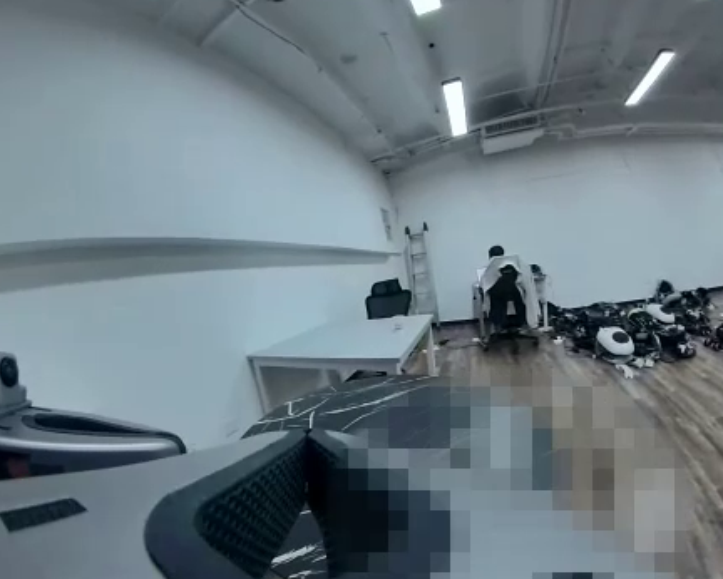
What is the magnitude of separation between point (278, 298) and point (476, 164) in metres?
4.294

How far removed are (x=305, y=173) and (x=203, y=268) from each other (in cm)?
145.0

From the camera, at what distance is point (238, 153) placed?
151.9 cm

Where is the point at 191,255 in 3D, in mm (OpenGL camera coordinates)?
(-933, 204, -1202)

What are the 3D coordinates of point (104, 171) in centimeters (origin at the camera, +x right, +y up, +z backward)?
(-111.1, 56.2, -72.2)

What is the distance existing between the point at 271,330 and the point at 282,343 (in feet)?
0.416

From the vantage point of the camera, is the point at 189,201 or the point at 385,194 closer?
the point at 189,201

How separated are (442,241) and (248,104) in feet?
12.400

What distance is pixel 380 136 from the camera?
331.0 centimetres

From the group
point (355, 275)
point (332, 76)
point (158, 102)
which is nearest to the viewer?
point (158, 102)

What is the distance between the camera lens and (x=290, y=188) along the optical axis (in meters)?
2.014

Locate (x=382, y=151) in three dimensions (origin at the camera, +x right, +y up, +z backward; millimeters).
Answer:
(402, 2273, -3972)

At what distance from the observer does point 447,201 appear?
14.785 ft

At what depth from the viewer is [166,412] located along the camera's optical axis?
0.934 meters

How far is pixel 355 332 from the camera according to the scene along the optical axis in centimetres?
171.8

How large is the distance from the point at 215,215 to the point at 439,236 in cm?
403.8

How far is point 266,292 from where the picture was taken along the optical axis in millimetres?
1719

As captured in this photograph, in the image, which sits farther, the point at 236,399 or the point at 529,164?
the point at 529,164

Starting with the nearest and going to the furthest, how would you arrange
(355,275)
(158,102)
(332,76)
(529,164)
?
(158,102) → (332,76) → (355,275) → (529,164)

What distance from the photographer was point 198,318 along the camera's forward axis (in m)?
1.195

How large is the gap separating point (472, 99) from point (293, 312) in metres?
3.846

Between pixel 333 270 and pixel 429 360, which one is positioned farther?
pixel 333 270

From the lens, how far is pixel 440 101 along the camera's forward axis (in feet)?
10.206
